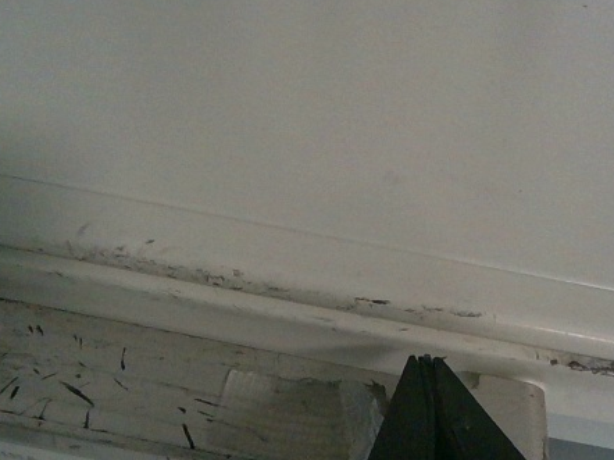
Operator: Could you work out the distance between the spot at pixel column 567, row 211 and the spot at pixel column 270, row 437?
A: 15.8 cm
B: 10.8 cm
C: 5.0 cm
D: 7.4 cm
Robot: D
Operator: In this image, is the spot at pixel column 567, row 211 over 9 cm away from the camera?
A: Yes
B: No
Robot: A
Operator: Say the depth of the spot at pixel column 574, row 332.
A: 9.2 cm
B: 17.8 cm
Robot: A
